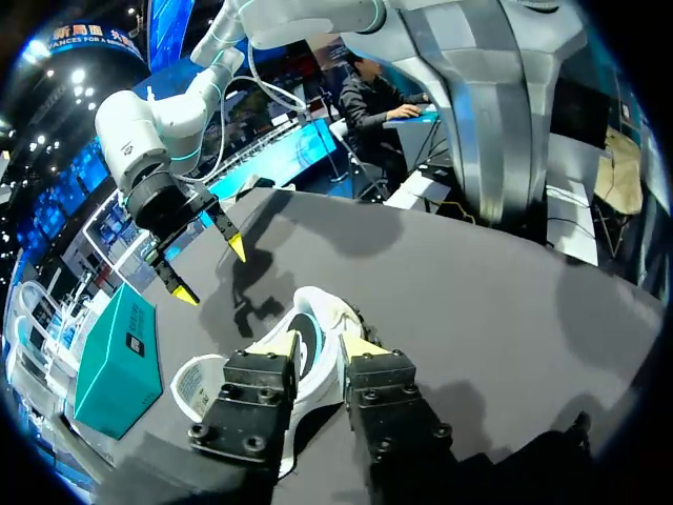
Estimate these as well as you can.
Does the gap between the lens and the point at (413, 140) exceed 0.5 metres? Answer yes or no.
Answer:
Yes.
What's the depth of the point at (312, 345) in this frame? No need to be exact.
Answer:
I'd say 18 centimetres.
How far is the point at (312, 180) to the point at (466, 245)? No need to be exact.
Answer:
~268 centimetres
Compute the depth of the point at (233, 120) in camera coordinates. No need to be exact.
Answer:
Roughly 212 centimetres.
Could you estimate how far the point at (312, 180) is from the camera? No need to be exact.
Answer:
The depth is 277 centimetres.
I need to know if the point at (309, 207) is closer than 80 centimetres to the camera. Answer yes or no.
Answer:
Yes.
